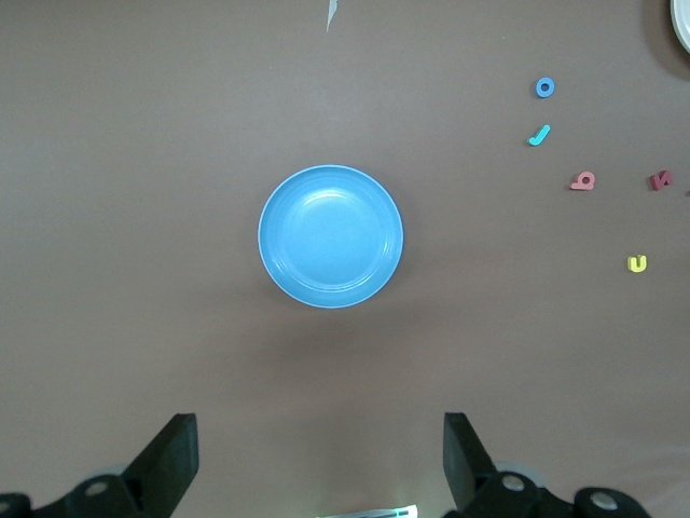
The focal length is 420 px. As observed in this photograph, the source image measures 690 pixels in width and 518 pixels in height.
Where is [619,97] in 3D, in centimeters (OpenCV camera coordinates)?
(37.4, -22.9, 57.1)

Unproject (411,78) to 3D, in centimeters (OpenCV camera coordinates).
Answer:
(8.4, -24.8, 55.6)

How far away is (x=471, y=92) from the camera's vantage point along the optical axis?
56.2cm

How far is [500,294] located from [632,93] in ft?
1.078

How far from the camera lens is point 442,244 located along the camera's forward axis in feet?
1.980

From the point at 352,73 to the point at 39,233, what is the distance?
48.6 centimetres

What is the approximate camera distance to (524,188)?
59.2cm

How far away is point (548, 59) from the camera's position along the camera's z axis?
55.7 cm

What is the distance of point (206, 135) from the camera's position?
0.562 meters

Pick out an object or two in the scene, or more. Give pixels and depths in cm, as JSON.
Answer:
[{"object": "blue plate", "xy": [331, 234], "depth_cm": 58.7}]

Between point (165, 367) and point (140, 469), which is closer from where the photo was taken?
point (140, 469)

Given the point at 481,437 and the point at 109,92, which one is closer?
the point at 109,92

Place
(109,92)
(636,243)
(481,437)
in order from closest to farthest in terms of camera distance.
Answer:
(109,92) < (636,243) < (481,437)

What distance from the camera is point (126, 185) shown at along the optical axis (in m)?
0.571

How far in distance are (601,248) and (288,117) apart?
0.490 m

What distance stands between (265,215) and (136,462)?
46.6cm

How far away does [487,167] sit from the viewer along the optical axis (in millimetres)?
584

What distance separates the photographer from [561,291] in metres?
0.625
